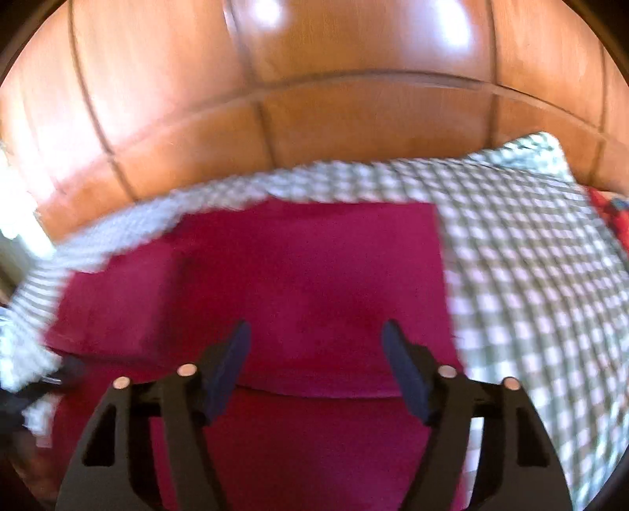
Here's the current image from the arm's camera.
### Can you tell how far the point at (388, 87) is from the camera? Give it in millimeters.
287 millimeters

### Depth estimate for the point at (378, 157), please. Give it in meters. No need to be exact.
0.38 meters

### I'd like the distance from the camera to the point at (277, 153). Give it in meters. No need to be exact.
0.39 meters

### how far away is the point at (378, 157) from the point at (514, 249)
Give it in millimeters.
268 millimeters

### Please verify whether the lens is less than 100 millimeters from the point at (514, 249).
No

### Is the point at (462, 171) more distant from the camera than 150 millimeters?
Yes

